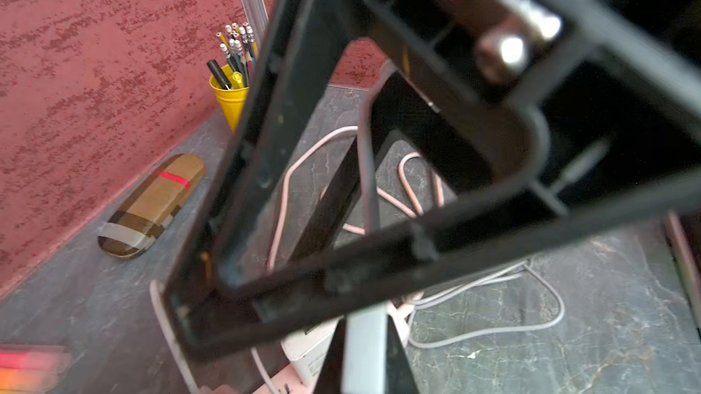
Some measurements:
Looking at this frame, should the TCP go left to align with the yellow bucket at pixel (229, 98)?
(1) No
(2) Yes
2

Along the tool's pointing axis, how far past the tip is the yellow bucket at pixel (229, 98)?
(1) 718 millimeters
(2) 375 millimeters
2

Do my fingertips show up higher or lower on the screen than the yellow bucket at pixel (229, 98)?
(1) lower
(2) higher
1

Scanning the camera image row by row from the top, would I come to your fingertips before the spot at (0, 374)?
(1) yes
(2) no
1

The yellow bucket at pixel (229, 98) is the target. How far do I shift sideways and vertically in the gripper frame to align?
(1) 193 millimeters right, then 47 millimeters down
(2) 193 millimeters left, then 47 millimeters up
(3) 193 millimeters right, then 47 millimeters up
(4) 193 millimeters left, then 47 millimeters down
4

